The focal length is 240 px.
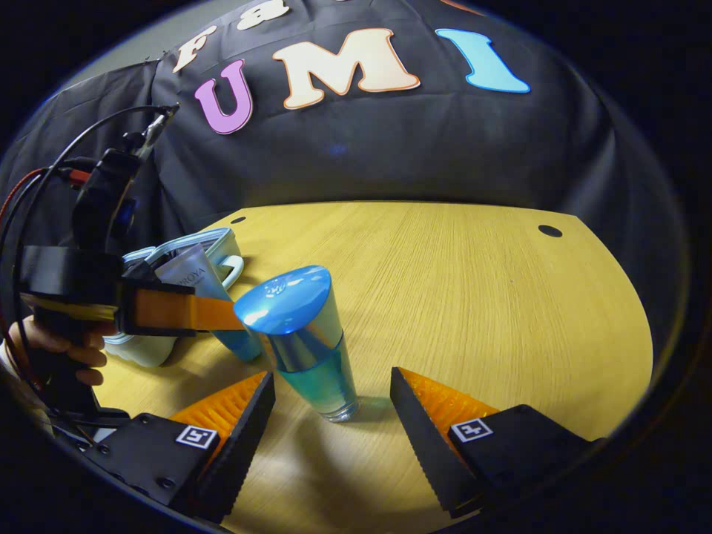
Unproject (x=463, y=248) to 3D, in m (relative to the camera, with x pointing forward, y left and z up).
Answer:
(0.382, -0.185, 0.036)

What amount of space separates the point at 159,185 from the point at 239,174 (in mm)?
625

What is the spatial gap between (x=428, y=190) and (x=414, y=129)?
0.637ft

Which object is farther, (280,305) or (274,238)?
(274,238)

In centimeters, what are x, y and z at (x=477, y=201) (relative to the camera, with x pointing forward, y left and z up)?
(57.3, -33.4, 20.3)

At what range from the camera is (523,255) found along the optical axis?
0.338m

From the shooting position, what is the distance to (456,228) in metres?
0.455

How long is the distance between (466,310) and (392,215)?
354 mm

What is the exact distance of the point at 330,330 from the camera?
0.095 metres

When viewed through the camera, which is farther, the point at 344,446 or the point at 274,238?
the point at 274,238

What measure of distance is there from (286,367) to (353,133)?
0.652 metres

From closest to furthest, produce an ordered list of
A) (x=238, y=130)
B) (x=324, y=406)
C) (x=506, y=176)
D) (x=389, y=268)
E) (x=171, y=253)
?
(x=324, y=406) < (x=389, y=268) < (x=171, y=253) < (x=506, y=176) < (x=238, y=130)

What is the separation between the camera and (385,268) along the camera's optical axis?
36.3 cm

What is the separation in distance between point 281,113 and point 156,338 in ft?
2.365

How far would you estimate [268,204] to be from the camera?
792 mm

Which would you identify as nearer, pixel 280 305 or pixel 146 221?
pixel 280 305

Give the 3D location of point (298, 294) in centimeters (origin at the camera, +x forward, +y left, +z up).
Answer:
(8.8, 2.2, -1.2)

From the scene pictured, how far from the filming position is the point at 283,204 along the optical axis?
2.579ft

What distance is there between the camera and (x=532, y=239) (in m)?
0.378

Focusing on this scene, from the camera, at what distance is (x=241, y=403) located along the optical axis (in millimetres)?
91

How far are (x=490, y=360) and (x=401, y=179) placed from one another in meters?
0.553

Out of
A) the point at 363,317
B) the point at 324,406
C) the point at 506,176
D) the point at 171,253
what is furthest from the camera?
the point at 506,176

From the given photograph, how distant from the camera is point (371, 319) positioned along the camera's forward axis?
0.272 meters
